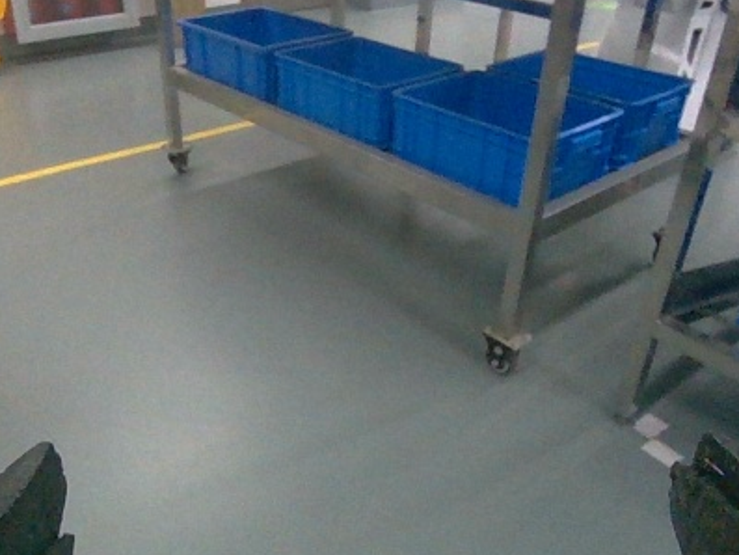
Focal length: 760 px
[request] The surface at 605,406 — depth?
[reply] That's 1.68 m.
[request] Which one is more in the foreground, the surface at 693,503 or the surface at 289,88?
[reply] The surface at 693,503, by the look of it.
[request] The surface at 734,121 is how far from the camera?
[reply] Its depth is about 1.27 m.
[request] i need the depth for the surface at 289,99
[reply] Somewhere near 2.07 m.
